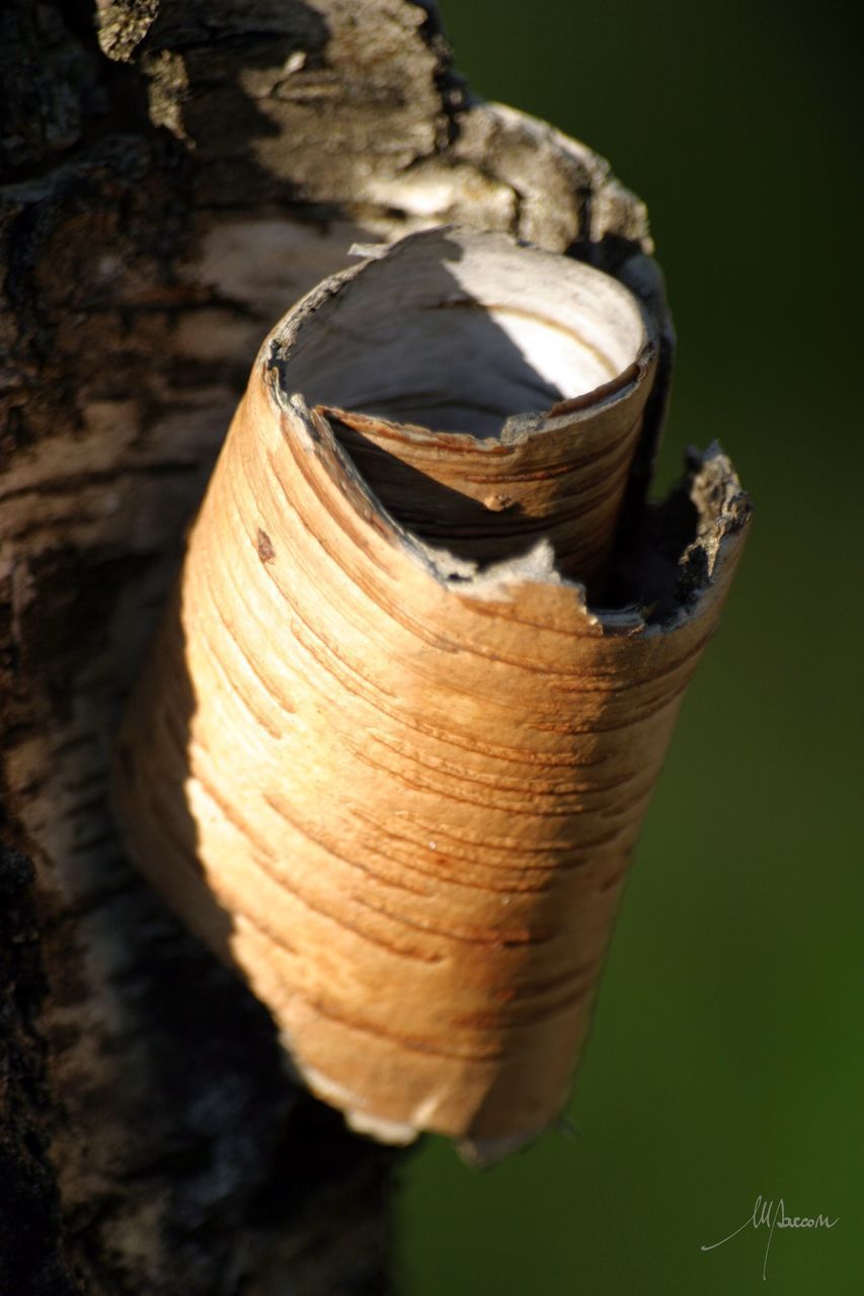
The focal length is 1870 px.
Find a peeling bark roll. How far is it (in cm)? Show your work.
Pixel: (421, 676)
Edges: (377, 1130), (474, 236)
Apparent size = √((474 - 377)² + (1130 - 236)²) = 899 px
Real size ≈ 8.0 cm
Depth = focal length · real size / apparent size = 1870 · 8.0 / 899 = 16.6 cm
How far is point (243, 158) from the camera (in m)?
0.185
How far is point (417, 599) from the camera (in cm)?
15.0
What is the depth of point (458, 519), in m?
0.163
